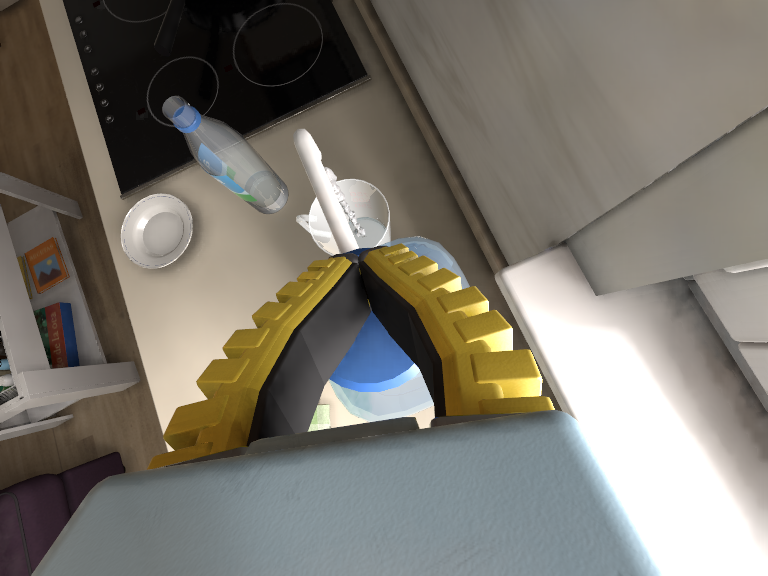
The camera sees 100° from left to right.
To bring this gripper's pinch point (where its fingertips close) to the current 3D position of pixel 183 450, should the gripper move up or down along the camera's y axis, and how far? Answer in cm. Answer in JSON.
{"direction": "down", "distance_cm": 3.6}

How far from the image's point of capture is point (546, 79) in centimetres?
23.8

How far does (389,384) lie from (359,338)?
2.4 cm

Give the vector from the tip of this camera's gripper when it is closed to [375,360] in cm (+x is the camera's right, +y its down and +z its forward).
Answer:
(0.4, 3.5, 0.5)

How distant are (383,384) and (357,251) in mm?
63

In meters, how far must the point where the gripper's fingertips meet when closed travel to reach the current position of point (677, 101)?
0.18

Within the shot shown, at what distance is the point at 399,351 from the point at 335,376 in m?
0.03

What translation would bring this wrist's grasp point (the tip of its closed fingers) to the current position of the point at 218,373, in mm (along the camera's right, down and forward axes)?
(-36, 25, -55)

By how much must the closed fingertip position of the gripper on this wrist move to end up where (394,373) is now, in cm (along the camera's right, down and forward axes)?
(1.3, 4.0, 0.3)

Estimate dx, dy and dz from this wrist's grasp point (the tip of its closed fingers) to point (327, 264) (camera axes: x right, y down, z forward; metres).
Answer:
(-0.014, -0.007, -0.014)

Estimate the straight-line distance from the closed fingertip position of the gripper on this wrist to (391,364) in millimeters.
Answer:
38

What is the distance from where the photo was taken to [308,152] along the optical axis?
210mm

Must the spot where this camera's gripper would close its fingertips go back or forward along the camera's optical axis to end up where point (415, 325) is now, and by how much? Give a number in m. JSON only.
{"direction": "back", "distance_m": 0.050}

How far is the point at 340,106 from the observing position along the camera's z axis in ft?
1.97

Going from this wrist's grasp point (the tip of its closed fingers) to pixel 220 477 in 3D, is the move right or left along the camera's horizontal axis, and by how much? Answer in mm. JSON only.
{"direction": "left", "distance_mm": 17}

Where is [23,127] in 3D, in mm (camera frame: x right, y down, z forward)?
(-2017, -898, 1816)

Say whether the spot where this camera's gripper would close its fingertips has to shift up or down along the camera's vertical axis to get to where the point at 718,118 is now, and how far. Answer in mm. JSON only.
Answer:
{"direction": "up", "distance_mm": 73}

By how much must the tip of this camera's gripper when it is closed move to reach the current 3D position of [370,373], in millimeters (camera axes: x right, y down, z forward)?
(2, 41, 4)

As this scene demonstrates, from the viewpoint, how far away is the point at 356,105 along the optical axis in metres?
0.60

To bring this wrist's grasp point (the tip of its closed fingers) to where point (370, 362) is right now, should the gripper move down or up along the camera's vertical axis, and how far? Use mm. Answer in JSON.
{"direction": "down", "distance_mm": 36}
